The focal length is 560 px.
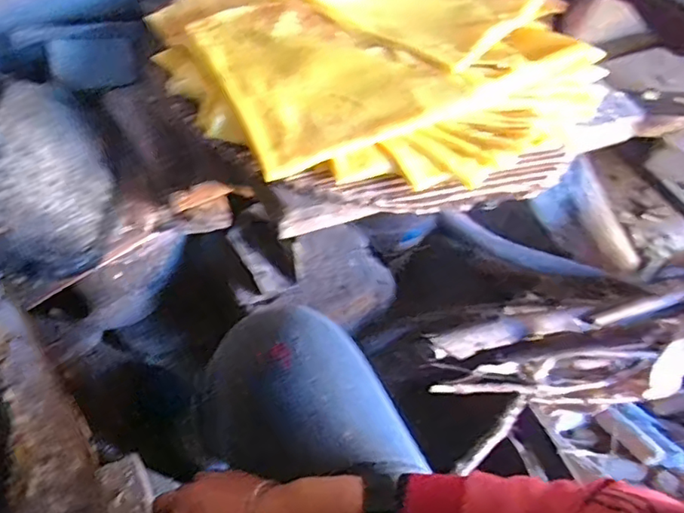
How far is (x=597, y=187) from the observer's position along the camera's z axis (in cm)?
125.6

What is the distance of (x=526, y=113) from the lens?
657mm

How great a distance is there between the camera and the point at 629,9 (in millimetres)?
1230

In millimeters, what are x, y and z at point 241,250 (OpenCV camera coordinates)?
(-142, -7, 756)

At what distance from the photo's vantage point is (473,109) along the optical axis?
0.639m

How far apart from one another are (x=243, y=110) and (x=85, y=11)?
0.416 meters

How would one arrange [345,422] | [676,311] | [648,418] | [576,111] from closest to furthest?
1. [345,422]
2. [576,111]
3. [676,311]
4. [648,418]

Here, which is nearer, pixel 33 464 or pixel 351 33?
pixel 33 464

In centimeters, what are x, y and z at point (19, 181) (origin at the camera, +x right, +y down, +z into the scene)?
(-35.6, -8.2, 56.5)

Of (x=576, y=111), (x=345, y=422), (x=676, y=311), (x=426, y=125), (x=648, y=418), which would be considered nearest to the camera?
(x=345, y=422)

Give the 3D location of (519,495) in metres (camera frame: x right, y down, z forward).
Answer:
(0.111, 0.158, 0.400)

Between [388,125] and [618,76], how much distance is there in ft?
3.627

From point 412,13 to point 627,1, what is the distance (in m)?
0.621

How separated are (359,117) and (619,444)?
1.958 feet

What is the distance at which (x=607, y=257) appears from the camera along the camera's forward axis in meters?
1.172

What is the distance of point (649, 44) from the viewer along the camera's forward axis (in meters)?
1.294

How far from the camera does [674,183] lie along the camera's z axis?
137.5 cm

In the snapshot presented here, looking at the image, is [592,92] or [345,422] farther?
[592,92]

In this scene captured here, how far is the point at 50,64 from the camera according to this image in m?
0.703

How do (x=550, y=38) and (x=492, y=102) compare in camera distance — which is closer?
(x=492, y=102)

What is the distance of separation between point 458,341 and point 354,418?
247mm

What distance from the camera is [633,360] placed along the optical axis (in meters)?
0.833

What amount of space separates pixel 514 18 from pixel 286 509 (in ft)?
2.128
